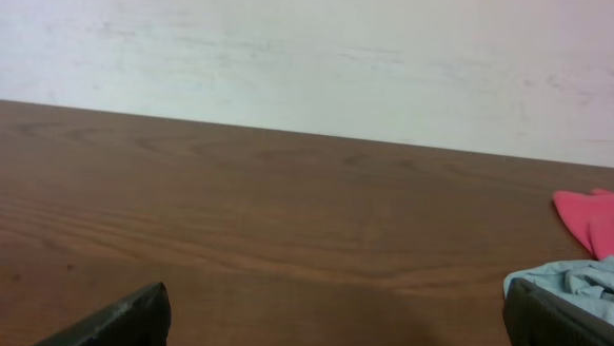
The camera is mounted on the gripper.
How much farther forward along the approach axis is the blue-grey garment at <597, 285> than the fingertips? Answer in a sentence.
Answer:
Along the tool axis, the blue-grey garment at <597, 285> sits beyond the tool tip by 16.0 centimeters.
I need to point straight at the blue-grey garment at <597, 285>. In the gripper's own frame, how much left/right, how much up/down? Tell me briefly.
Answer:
Shift 22.7 centimeters to the right and 13.0 centimeters down.
